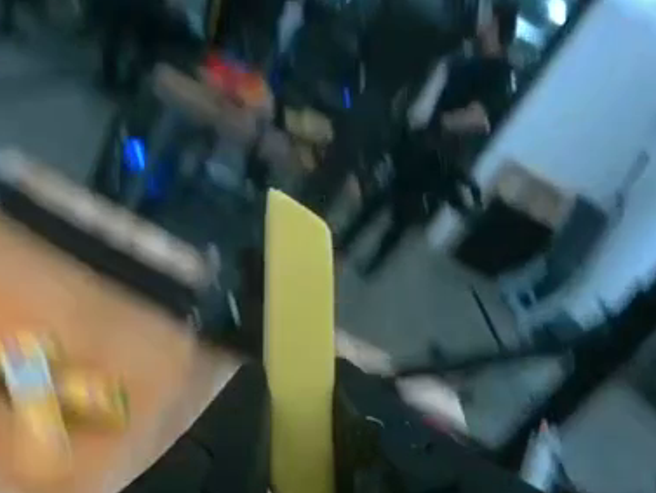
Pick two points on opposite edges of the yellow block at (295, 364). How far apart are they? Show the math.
Physical size: about 1.2 cm
Edges: (265, 364), (333, 364)
Size in the image = 333 - 265 = 68 px
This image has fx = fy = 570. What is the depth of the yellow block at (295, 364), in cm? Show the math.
Distance = focal length * physical size / size in the image = 570 * 1.2 / 68 = 10.1 cm
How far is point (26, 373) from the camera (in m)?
0.430
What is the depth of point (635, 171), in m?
4.129
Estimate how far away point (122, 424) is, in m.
0.480
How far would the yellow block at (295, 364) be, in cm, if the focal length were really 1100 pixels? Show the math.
Distance = focal length * physical size / size in the image = 1100 * 1.2 / 68 = 19.4 cm
